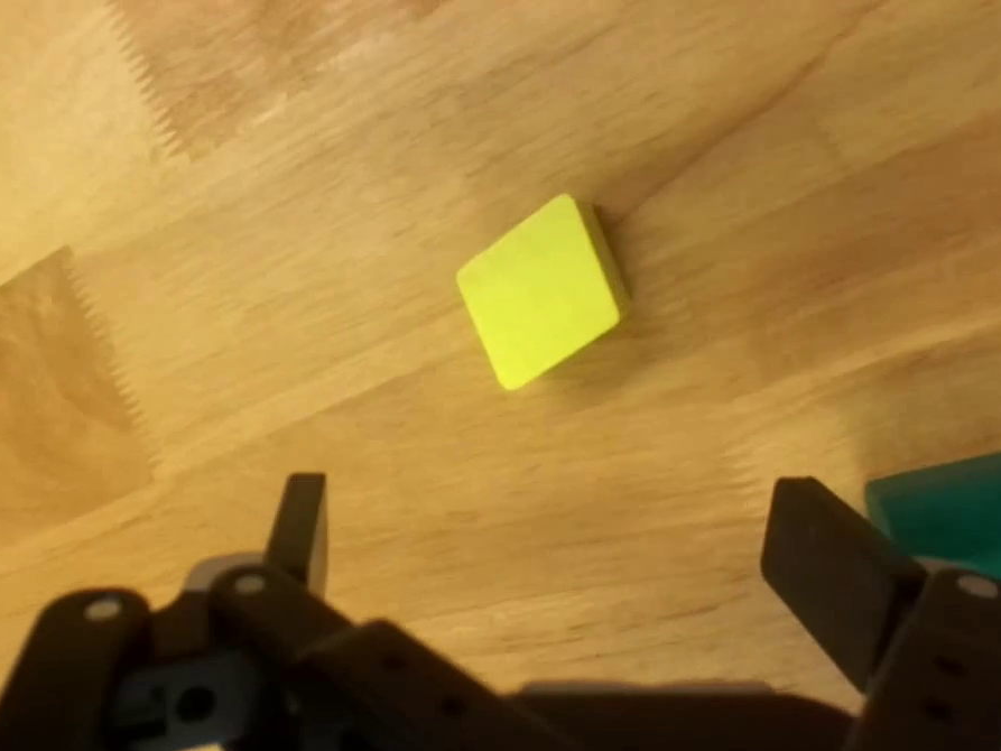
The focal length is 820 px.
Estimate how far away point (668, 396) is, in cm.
19.8
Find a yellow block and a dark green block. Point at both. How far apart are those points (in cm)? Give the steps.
Yellow block: at (539, 284), depth ≈ 17.1 cm
Dark green block: at (998, 513), depth ≈ 15.2 cm
Gap in the image plane ≈ 9.3 cm
Depth gap = 17.1 - 15.2 = 1.9 cm
Total distance = √(gap in the image plane² + depth gap²) = √(9.3² + 1.9²) = 9.5 cm
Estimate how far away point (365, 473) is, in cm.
22.9
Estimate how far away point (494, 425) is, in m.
0.214
